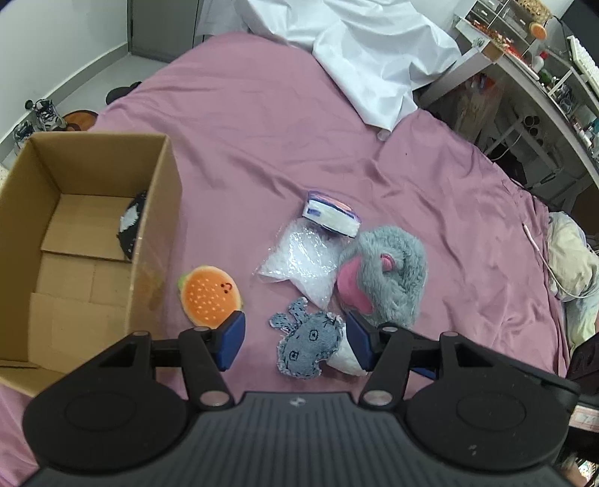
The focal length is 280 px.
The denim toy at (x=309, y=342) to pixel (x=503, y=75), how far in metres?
0.931
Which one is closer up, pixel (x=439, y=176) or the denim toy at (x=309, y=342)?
denim toy at (x=309, y=342)
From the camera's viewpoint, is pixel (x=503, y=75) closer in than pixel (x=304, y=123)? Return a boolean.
false
